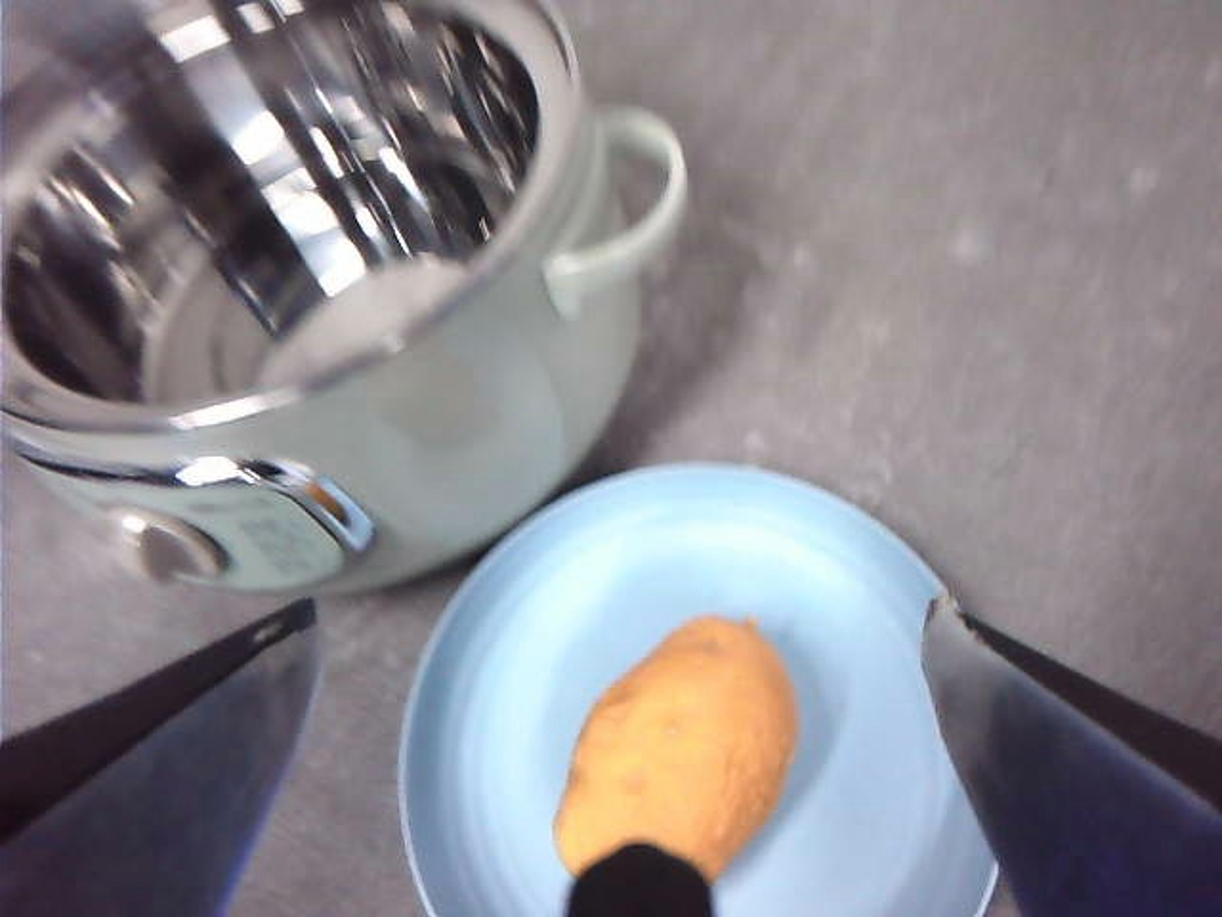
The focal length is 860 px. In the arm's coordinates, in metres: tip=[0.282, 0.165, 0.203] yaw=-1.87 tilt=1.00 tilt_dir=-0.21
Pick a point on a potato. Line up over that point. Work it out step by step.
Potato: pixel (686, 747)
Going straight down, the gripper lands at: (680, 827)
Gap right in the picture ≈ 0.003 m
Gap up in the picture ≈ 0.020 m
Picture right, in the arm's axes = (cos(yaw), sin(yaw)) = (cos(-1.87), sin(-1.87)) = (-0.295, -0.956)
Picture up, in the arm's axes = (-sin(yaw), cos(yaw)) = (0.956, -0.295)
Move = gap right · picture right + gap up · picture up = 0.003 · (-0.295, -0.956) + 0.020 · (0.956, -0.295) = (0.018, -0.009) m
Goal = tip + move = (0.282, 0.165) + (0.018, -0.009) = (0.300, 0.156) m
Length of the move = √(0.018² + (-0.009)²) = 0.02012 m
Already lined up (within 0.02 m)? 0.02012 ≥ 0.02, so no
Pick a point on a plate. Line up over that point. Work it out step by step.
Plate: pixel (556, 633)
Going straight down, the gripper lands at: (680, 827)
Gap right in the picture ≈ -0.048 m
Gap up in the picture ≈ 0.080 m
Picture right, in the arm's axes = (cos(yaw), sin(yaw)) = (cos(-1.87), sin(-1.87)) = (-0.295, -0.956)
Picture up, in the arm's axes = (-sin(yaw), cos(yaw)) = (0.956, -0.295)
Move = gap right · picture right + gap up · picture up = -0.048 · (-0.295, -0.956) + 0.080 · (0.956, -0.295) = (0.091, 0.022) m
Goal = tip + move = (0.282, 0.165) + (0.091, 0.022) = (0.373, 0.187) m
Length of the move = √(0.091² + 0.022²) = 0.094 m
Already lined up (within 0.02 m)? 0.094 ≥ 0.02, so no
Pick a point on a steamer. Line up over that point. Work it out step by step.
Steamer: pixel (289, 230)
Going straight down, the gripper lands at: (680, 827)
Gap right in the picture ≈ -0.171 m
Gap up in the picture ≈ 0.256 m
Picture right, in the arm's axes = (cos(yaw), sin(yaw)) = (cos(-1.87), sin(-1.87)) = (-0.295, -0.956)
Picture up, in the arm's axes = (-sin(yaw), cos(yaw)) = (0.956, -0.295)
Move = gap right · picture right + gap up · picture up = -0.171 · (-0.295, -0.956) + 0.256 · (0.956, -0.295) = (0.295, 0.088) m
Goal = tip + move = (0.282, 0.165) + (0.295, 0.088) = (0.577, 0.253) m
Length of the move = √(0.295² + 0.088²) = 0.308 m
Already lined up (within 0.02 m)? 0.308 ≥ 0.02, so no
